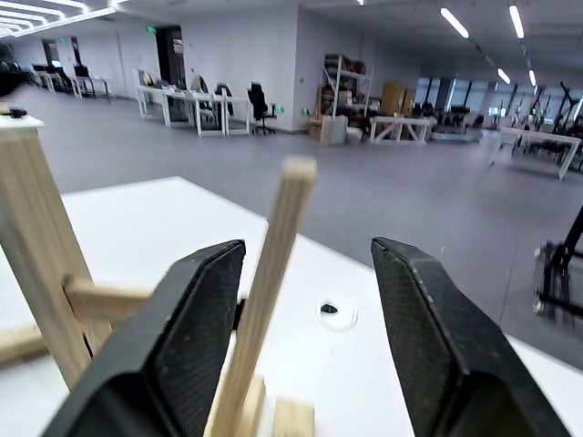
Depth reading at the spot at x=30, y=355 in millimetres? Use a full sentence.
The distance between the lens and the spot at x=30, y=355 is 293 mm.
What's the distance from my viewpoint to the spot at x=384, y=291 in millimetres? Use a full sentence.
The picture puts the spot at x=384, y=291 at a depth of 86 mm.
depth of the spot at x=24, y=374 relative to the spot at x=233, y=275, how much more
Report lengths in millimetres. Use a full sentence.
With the spot at x=233, y=275 set to zero depth, the spot at x=24, y=374 sits at 182 mm.
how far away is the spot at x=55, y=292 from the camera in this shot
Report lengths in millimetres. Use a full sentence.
The distance from the camera to the spot at x=55, y=292 is 177 mm.
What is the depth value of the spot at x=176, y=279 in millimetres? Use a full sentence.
The scene depth at the spot at x=176, y=279 is 66 mm.
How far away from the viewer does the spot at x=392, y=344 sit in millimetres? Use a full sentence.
The range from the camera to the spot at x=392, y=344 is 80 mm.
